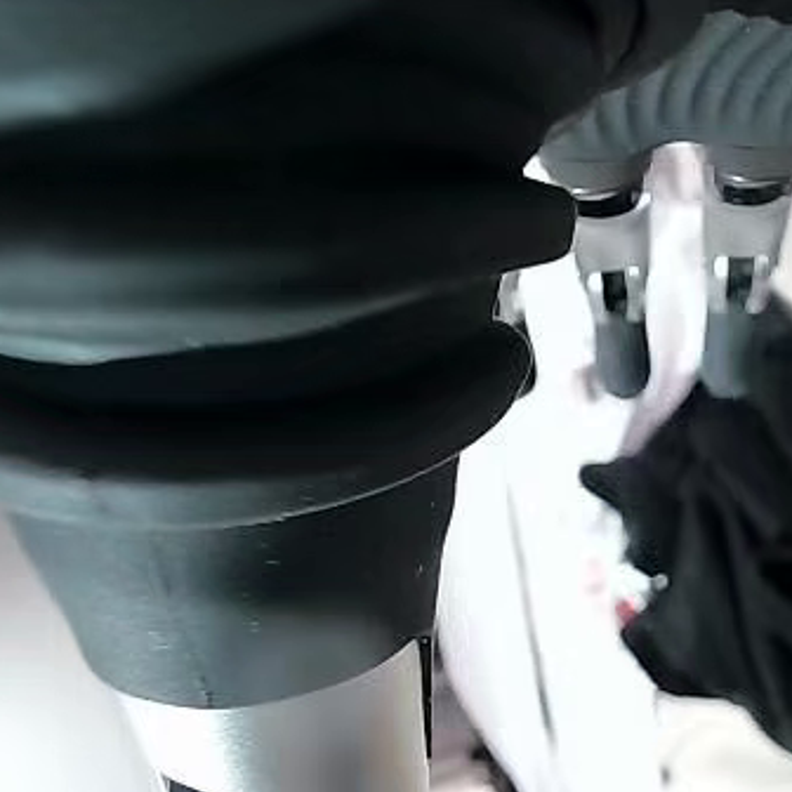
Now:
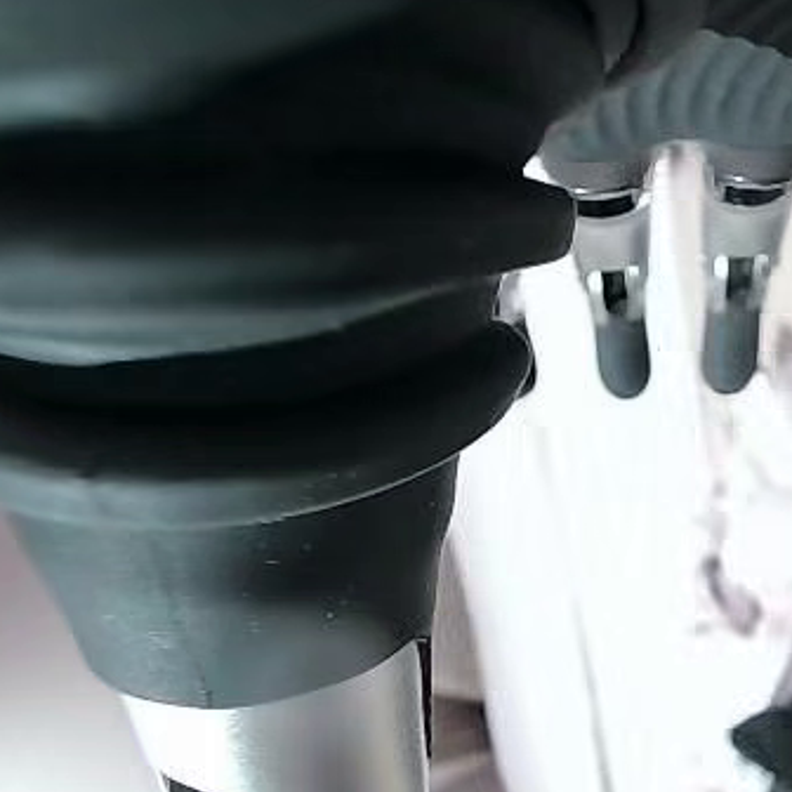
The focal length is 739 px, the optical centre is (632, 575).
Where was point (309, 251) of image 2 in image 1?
on the gripper
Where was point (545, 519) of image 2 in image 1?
hidden
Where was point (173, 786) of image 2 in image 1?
on the gripper
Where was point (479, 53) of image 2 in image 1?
on the gripper
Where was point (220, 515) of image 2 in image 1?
on the gripper
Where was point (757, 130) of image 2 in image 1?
on the gripper
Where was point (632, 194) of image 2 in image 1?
on the gripper
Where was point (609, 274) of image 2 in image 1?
on the gripper
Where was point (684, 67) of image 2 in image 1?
on the gripper
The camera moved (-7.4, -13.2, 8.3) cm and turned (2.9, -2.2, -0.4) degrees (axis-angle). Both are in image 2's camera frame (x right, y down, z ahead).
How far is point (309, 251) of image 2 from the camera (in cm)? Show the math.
Match in image 1: it moves with the camera, so can't triangulate
Depth: about 4.7 cm
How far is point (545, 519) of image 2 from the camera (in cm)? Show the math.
Match in image 1: hidden, so can't triangulate
Depth: about 91.9 cm
